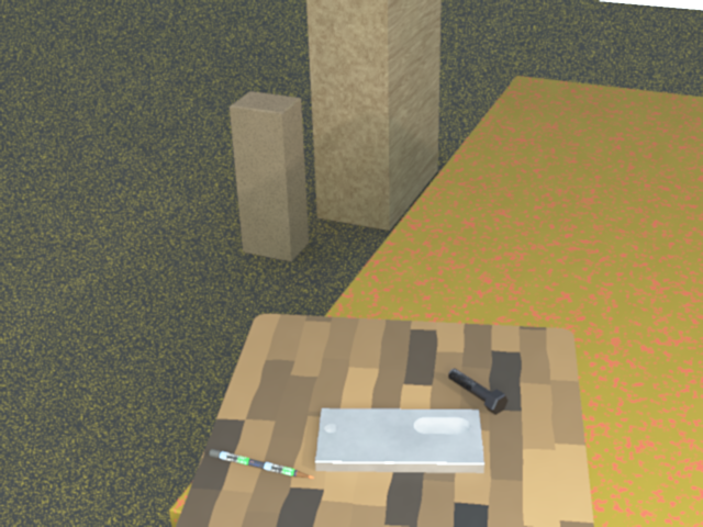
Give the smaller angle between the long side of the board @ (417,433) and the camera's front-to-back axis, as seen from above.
86 degrees.

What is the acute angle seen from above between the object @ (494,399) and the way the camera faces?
38 degrees.

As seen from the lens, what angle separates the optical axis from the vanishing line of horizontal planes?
31 degrees.

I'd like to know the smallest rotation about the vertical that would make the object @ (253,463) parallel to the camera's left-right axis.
21 degrees.

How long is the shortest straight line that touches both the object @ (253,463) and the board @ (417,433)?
0.5 inches.

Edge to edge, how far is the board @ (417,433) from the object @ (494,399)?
0.5 inches.

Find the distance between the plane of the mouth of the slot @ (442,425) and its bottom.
0.4 inches.

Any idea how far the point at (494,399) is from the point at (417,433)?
4.2 inches.

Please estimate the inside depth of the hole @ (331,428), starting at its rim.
0.3 inches.

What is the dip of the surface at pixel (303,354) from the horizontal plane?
0 degrees.

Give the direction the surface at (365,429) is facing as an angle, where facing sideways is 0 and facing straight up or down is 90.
90 degrees.

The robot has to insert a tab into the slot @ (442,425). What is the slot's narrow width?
1.2 inches.

